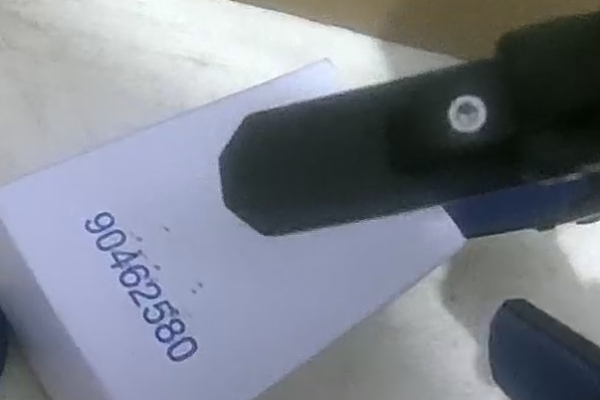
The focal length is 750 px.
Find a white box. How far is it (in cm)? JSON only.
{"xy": [139, 378], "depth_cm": 12.3}
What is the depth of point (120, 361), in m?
0.124
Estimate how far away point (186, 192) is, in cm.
14.6
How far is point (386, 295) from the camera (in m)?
0.152
